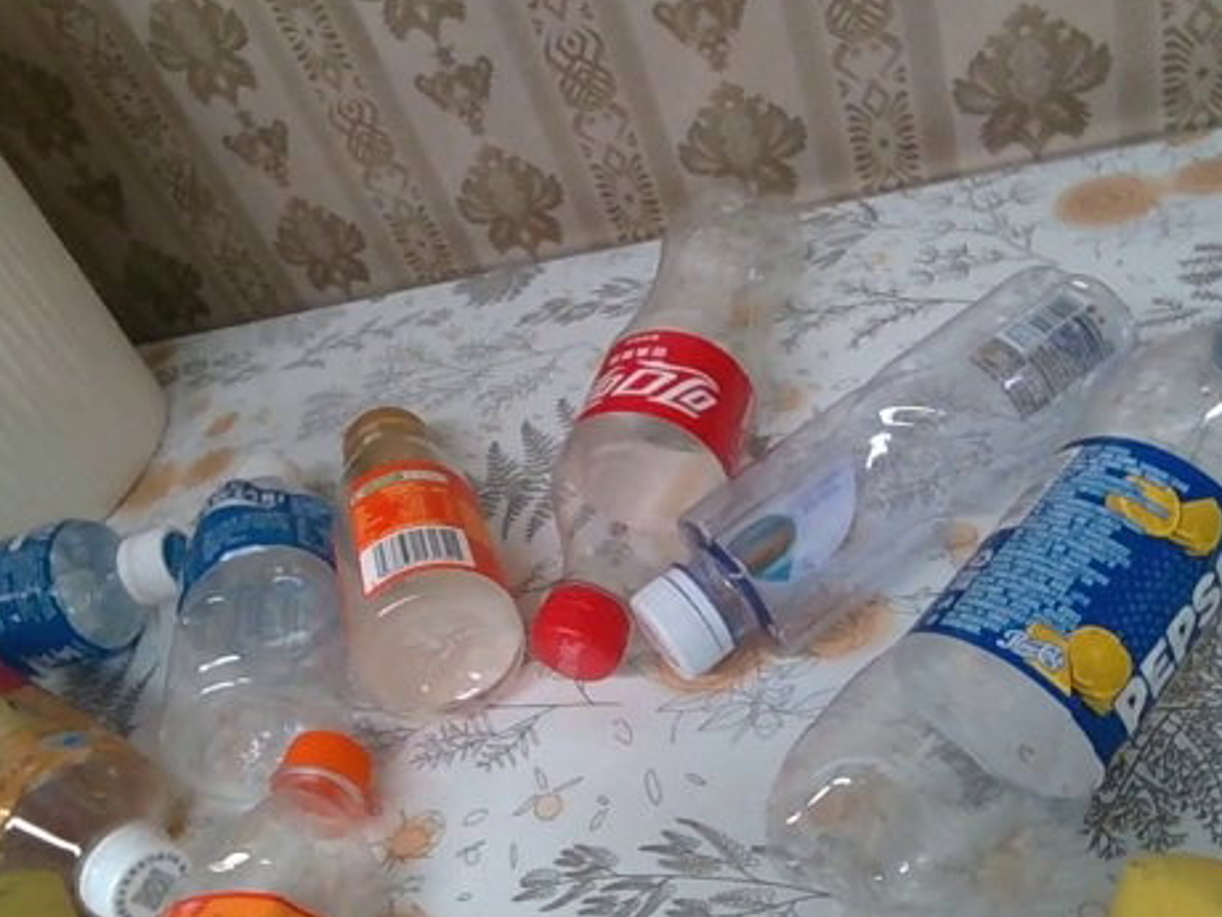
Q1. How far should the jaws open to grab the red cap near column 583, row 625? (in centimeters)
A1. 2.9cm

